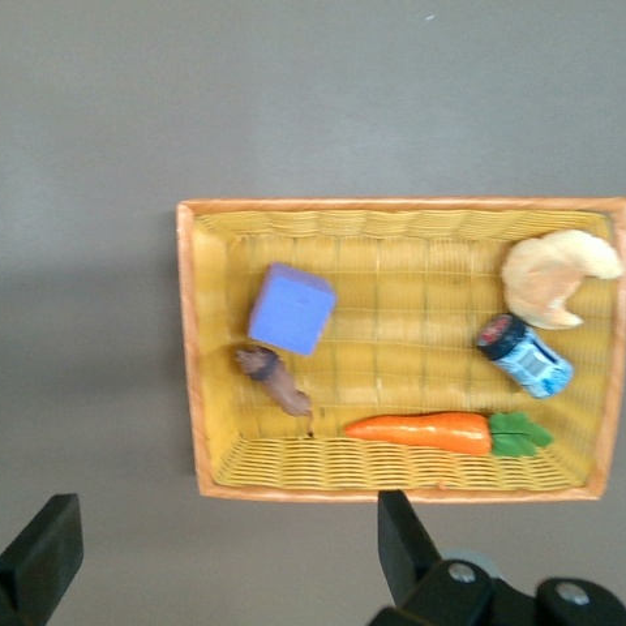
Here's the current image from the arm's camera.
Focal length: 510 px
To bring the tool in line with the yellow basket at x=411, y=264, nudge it right.
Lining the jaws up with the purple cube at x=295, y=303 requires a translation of 1.6 inches to the right and 1.5 inches up.
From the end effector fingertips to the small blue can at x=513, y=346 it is 15.5 inches.
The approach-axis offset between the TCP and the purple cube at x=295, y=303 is 11.4 inches.
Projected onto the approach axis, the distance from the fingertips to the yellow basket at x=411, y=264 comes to 13.6 inches.
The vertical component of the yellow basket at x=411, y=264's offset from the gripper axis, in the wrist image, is 2.8 inches up.
